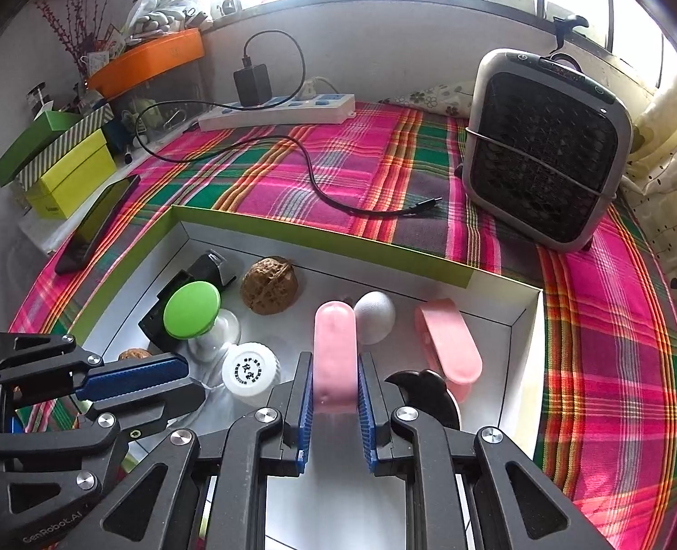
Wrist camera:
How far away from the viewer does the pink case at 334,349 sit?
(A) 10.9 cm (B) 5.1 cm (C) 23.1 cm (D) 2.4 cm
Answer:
A
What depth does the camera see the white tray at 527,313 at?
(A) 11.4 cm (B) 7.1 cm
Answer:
A
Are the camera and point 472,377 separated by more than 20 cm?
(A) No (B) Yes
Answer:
A
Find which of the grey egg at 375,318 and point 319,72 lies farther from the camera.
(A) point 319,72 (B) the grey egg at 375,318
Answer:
A
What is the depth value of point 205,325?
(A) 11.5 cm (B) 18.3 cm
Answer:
A
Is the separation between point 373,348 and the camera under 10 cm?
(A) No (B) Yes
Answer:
A
